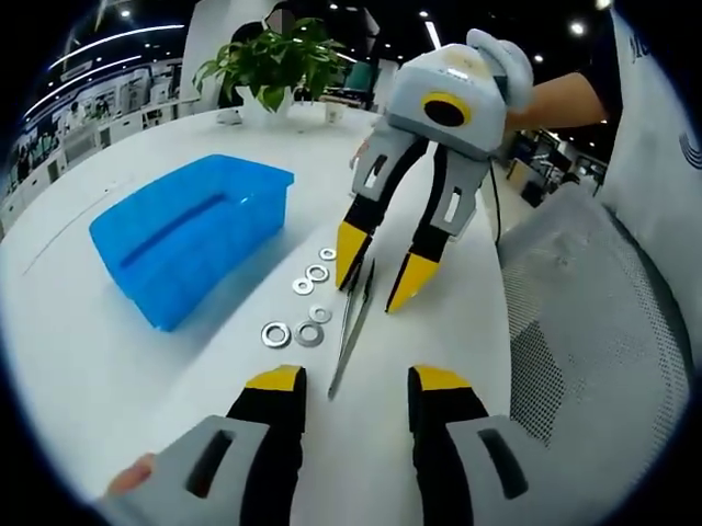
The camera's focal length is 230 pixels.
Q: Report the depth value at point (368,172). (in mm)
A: Its depth is about 157 mm.
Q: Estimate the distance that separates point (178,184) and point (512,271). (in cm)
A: Best guess: 41.1 cm.
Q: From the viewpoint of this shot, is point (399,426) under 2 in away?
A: no
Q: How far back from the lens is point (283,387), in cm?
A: Looks like 8.3 cm.
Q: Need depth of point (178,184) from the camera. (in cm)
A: About 17.3 cm from the camera.
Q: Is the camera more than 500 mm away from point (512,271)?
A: no
